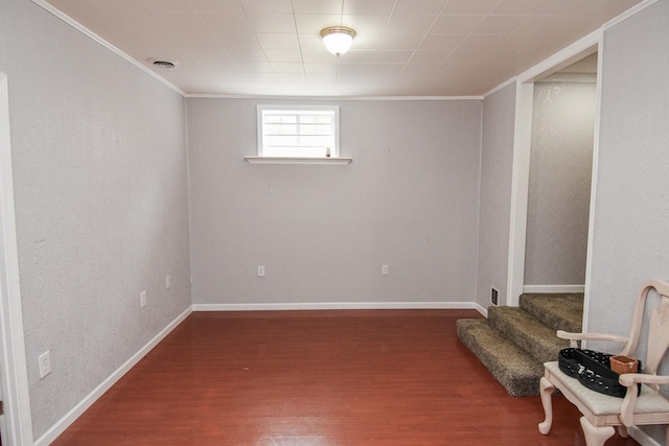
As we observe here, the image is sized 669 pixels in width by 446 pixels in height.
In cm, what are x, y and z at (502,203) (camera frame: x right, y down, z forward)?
(171, -20, 366)

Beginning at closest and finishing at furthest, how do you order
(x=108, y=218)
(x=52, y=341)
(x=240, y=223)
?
(x=52, y=341) < (x=108, y=218) < (x=240, y=223)

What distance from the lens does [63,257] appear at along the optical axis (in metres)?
2.16

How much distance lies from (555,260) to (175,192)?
12.9 feet

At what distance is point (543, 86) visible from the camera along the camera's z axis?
11.1 feet

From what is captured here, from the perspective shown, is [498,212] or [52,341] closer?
[52,341]

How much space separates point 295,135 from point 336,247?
4.63ft

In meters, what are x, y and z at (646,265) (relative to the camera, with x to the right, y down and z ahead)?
(1.71, 0.24, 1.97)

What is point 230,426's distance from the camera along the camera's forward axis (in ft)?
7.22

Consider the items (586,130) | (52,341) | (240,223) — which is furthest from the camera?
(240,223)

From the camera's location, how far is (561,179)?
3463 millimetres

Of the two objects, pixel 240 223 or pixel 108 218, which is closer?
pixel 108 218

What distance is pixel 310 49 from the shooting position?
2.68 m

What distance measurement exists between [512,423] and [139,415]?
7.76 ft

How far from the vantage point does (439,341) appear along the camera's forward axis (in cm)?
348

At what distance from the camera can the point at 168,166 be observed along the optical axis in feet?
12.0

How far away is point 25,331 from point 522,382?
305cm

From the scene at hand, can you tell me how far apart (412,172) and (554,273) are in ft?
5.90

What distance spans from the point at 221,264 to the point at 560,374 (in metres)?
3.48

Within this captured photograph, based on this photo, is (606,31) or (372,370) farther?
(372,370)

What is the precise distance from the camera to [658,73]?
1898 mm

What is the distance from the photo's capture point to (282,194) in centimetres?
424

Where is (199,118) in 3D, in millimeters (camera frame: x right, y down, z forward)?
(-1551, -1197, 4121)
